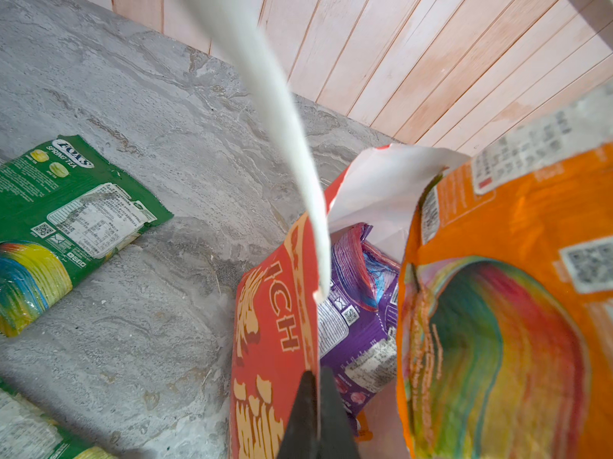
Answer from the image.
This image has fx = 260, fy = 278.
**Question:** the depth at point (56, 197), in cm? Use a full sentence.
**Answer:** From the lens, point (56, 197) is about 26.5 centimeters away.

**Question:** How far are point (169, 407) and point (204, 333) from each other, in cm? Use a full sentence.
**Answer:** distance from point (169, 407) to point (204, 333) is roughly 6.8 centimeters

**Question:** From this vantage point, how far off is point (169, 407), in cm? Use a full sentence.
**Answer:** The z-distance from the camera to point (169, 407) is 25.2 centimeters.

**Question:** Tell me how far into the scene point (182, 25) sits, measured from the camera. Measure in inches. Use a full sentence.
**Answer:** Seen from the camera, point (182, 25) lies at a depth of 17.2 inches.

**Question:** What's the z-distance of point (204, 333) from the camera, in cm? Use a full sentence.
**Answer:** From the viewpoint of this photo, point (204, 333) is 29.0 centimeters away.

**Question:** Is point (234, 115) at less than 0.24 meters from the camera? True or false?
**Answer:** false

